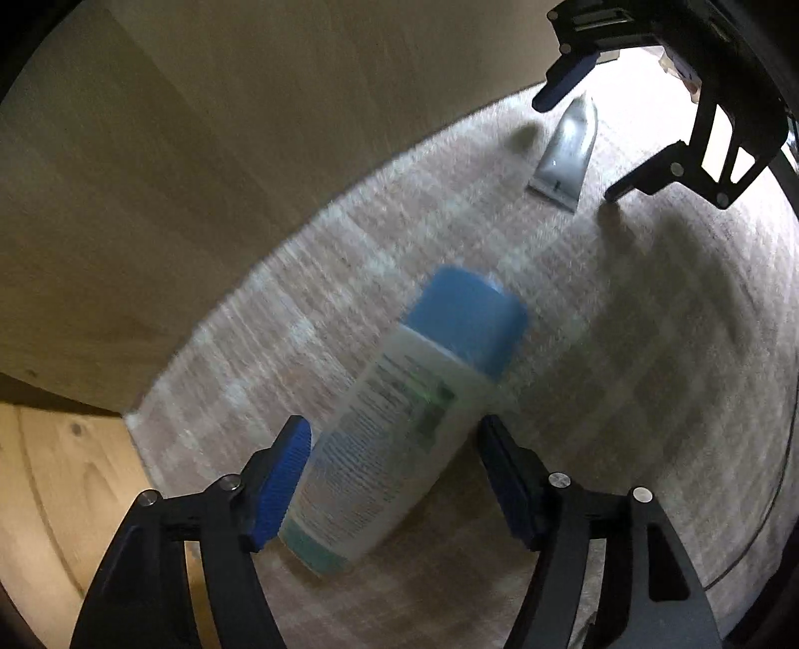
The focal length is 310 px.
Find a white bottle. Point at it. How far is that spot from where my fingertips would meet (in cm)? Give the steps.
Where the fingertips would meet: at (394, 418), depth ≈ 13.1 cm
White bottle: at (400, 425), depth ≈ 10.0 cm
Ahead = object depth - fingertip depth = 10.0 - 13.1 = -3.1 cm
Right of the fingertips ≈ 0.2 cm
Down from the fingertips ≈ -0.6 cm
Straight-line distance = sqrt(ahead^2 + right^2 + down^2) = sqrt((-3.1)^2 + 0.2^2 + (-0.6)^2) = 3.2 cm
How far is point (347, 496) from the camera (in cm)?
10.0
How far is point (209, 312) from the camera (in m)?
0.148
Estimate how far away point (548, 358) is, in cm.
12.1
